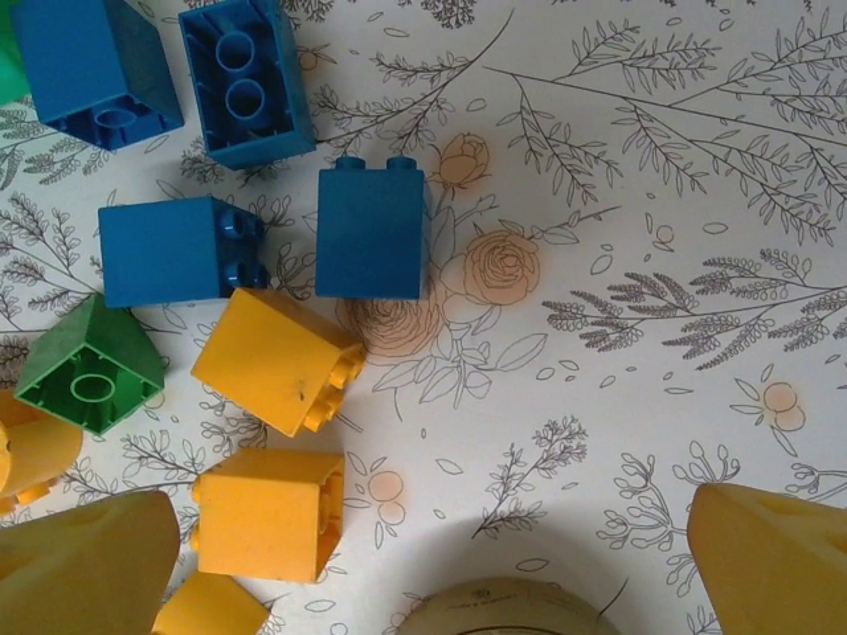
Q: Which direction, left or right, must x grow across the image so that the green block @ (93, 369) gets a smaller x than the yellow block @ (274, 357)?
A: right
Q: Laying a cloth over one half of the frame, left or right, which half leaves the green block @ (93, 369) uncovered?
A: right
